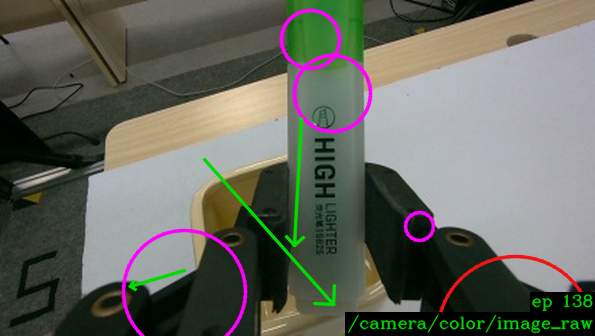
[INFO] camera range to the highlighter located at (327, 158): 9 cm
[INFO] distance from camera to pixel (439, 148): 30 cm
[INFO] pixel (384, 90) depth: 35 cm
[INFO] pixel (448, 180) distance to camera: 28 cm
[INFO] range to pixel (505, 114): 31 cm
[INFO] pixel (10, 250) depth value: 105 cm
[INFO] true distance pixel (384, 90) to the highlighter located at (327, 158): 29 cm
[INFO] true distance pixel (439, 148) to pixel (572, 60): 22 cm
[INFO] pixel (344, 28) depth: 9 cm
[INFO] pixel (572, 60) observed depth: 35 cm
